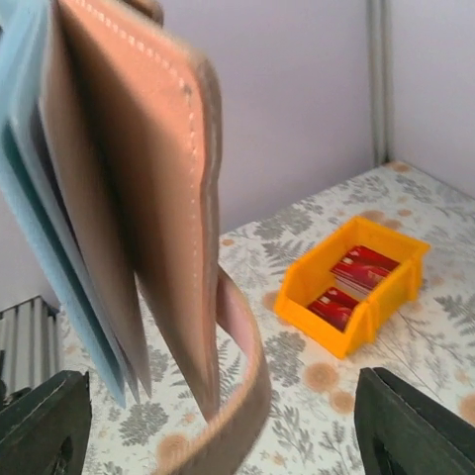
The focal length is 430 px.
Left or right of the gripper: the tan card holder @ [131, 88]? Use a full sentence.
For alignment with the tan card holder @ [131, 88], the direction of travel is left.
